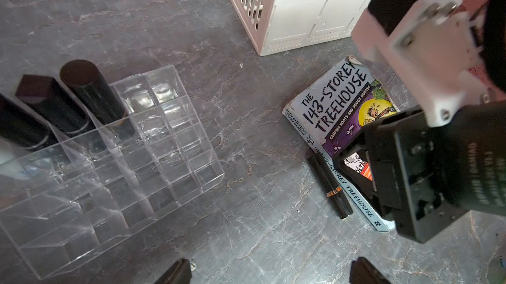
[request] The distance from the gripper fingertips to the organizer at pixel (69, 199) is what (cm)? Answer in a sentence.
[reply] The fingertips are 21.0 centimeters from the organizer at pixel (69, 199).
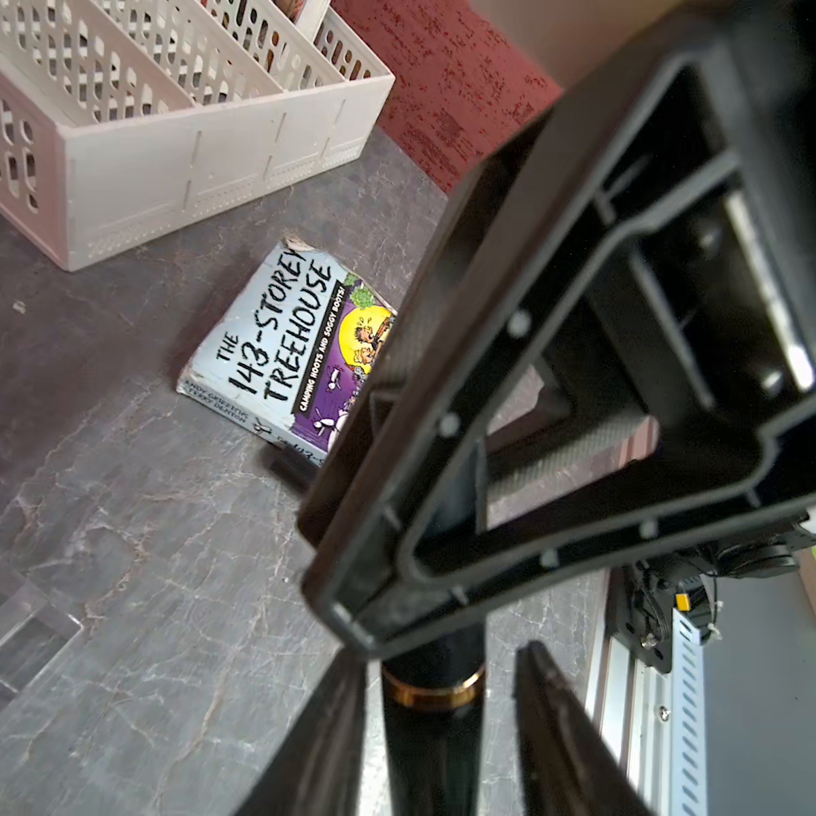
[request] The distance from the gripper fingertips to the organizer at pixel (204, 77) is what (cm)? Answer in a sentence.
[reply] The fingertips are 41.7 centimeters from the organizer at pixel (204, 77).
